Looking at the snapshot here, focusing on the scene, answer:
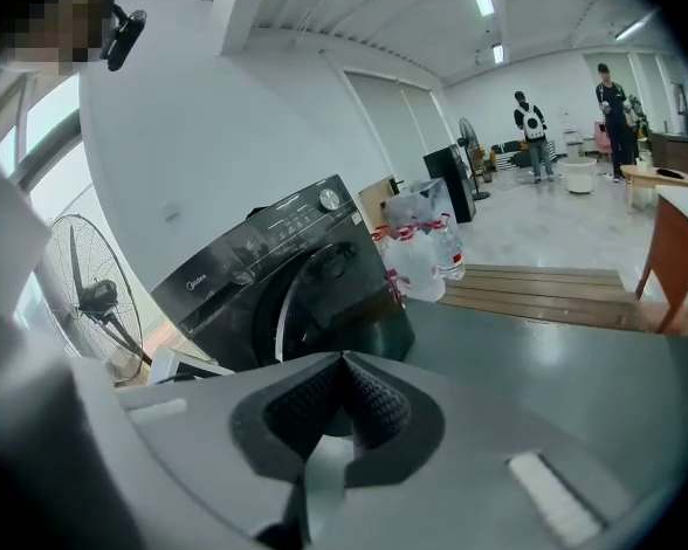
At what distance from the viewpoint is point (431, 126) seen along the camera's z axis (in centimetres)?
279.0

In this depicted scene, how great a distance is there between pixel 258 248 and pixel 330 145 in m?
1.428

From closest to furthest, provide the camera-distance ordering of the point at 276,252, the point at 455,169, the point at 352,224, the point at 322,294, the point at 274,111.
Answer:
the point at 276,252 → the point at 322,294 → the point at 352,224 → the point at 274,111 → the point at 455,169

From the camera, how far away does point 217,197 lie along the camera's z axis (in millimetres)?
897

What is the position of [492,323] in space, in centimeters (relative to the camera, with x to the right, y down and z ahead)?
(72.2, 24.5, 70.3)

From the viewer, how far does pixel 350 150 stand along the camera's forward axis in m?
1.456

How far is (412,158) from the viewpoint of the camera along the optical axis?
2.383 meters

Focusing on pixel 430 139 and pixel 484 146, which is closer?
pixel 430 139

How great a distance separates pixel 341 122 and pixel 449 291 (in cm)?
178.0

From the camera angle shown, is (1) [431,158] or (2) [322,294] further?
(1) [431,158]

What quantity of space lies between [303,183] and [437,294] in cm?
124.5

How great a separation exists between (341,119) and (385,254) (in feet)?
4.616

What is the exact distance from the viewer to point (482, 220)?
6.388 feet

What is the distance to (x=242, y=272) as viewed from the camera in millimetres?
365

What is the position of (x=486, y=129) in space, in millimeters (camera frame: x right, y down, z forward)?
(3707, -3737, 2958)

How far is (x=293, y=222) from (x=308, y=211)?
0.187 feet

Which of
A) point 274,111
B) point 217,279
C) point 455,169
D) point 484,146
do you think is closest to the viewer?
point 217,279

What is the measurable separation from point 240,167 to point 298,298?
1.075 meters

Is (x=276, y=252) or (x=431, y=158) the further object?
(x=431, y=158)

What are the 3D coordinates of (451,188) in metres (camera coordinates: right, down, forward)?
(1.445, -1.147, 2.008)

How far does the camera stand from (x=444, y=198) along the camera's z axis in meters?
1.468

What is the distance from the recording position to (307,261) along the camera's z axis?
18.02 inches

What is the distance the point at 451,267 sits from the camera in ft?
3.927
